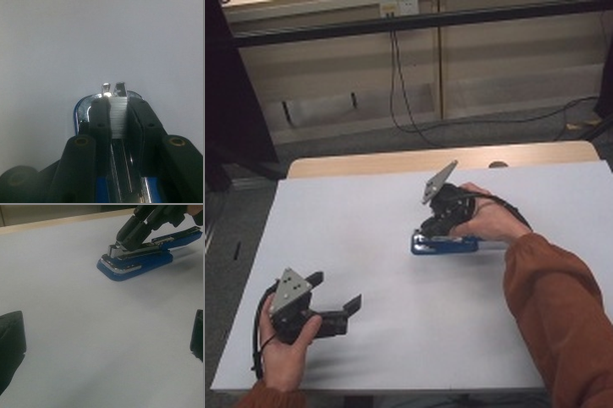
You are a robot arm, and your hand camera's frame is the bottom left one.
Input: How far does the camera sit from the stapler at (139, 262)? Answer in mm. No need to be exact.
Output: 286 mm
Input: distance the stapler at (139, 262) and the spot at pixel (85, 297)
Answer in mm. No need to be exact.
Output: 107 mm
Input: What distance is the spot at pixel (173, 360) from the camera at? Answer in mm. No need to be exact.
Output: 182 mm
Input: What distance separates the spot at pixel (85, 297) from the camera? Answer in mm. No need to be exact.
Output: 238 mm
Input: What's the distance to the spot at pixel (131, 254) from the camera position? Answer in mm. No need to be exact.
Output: 281 mm
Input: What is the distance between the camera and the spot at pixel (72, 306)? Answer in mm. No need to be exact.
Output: 223 mm
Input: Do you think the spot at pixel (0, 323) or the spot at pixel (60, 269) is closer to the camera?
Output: the spot at pixel (0, 323)
